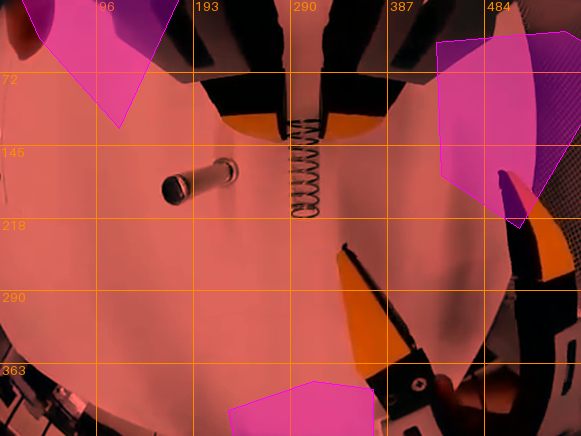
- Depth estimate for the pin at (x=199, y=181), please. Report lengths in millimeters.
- About 96 mm.
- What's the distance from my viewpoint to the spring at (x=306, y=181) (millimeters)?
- About 137 mm.
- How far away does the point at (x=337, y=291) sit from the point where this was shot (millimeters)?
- Somewhere near 156 mm.
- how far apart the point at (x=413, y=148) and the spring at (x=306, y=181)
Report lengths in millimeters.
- Best guess: 63 mm.
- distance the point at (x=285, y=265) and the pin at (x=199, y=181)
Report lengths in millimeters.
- They're about 80 mm apart.
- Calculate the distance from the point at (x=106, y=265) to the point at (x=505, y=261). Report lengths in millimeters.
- 321 mm
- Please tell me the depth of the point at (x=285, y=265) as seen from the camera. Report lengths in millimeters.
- Close to 154 mm.
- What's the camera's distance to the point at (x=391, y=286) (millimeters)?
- The depth is 152 mm.
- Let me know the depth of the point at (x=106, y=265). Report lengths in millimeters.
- About 172 mm from the camera.
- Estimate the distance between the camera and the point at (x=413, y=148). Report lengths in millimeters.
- About 125 mm.
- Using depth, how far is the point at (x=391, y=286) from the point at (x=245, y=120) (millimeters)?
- It comes to 131 mm.
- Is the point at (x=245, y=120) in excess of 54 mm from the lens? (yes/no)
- yes
